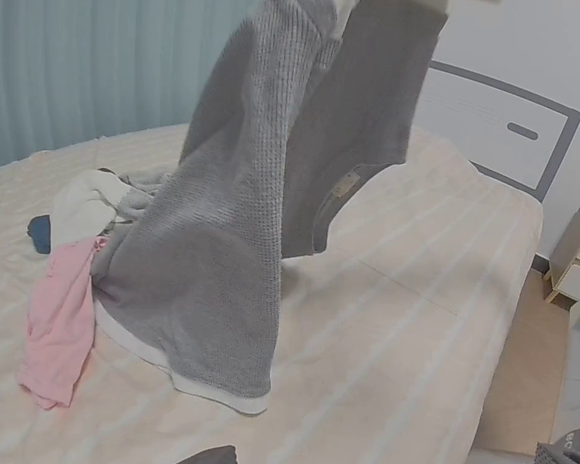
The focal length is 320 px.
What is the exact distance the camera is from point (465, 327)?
1.496ft

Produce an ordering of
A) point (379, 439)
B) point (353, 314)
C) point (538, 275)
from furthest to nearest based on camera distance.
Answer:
point (538, 275) > point (353, 314) > point (379, 439)

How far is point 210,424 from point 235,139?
27.9cm

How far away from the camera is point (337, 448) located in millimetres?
284

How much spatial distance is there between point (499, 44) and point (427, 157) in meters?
0.745

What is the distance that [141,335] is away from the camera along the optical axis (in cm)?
39.6

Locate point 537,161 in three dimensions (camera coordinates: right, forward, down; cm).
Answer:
(110.5, 118.3, -38.1)

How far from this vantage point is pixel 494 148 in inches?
51.76

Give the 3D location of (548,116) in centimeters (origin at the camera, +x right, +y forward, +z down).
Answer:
(111.0, 111.6, -58.8)

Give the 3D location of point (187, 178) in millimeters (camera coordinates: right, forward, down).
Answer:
(-84, 268, -44)

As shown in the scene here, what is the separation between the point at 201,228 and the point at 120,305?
0.747 feet

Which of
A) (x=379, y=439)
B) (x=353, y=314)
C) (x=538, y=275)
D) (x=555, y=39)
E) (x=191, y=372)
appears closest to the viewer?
(x=379, y=439)

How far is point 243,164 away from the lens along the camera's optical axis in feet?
0.771

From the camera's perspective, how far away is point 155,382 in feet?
1.149

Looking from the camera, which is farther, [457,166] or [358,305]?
[457,166]

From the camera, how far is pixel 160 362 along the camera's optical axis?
14.79 inches

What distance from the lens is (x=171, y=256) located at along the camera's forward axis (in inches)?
12.06

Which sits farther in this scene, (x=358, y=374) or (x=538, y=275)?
(x=538, y=275)

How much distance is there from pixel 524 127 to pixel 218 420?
5.267ft

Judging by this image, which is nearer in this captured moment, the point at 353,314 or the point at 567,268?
the point at 353,314

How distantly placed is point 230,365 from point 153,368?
0.120 m

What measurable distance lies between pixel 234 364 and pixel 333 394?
12.4cm

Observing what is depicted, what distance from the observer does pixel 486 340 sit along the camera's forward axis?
437 mm
